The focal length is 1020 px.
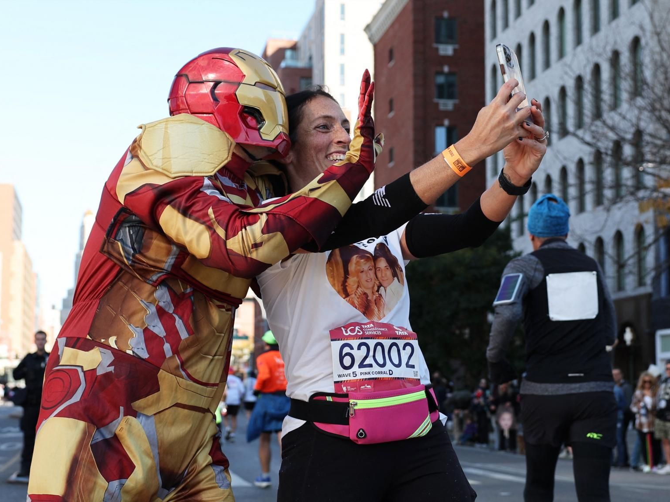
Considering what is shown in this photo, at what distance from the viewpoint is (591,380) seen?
208 inches

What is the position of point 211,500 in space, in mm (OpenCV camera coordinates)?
(-331, 671, 2750)

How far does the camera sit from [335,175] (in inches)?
102

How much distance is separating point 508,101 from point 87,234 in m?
1.22

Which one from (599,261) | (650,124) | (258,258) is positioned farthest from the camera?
(599,261)

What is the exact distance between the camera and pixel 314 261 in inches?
120

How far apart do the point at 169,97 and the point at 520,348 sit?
31266mm

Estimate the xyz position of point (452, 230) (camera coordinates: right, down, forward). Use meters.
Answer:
(0.36, -0.06, 3.13)

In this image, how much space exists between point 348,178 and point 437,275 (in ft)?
111

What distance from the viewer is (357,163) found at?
2.61m

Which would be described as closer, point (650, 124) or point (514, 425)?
point (514, 425)

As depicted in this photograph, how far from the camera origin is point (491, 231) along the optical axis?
10.1 feet

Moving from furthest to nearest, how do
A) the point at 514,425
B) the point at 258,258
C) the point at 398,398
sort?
the point at 514,425
the point at 398,398
the point at 258,258

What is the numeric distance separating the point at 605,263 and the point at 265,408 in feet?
88.2

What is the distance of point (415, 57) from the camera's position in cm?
5734

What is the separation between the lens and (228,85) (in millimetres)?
2773

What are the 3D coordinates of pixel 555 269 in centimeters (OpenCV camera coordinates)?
(119, 10, 550)

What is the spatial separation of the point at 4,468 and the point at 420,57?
45828 millimetres

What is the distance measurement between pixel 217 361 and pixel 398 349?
1.80ft

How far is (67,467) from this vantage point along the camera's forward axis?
8.16 ft

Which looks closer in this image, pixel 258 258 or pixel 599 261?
pixel 258 258

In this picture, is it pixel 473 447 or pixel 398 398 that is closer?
pixel 398 398

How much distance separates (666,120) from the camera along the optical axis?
65.0ft
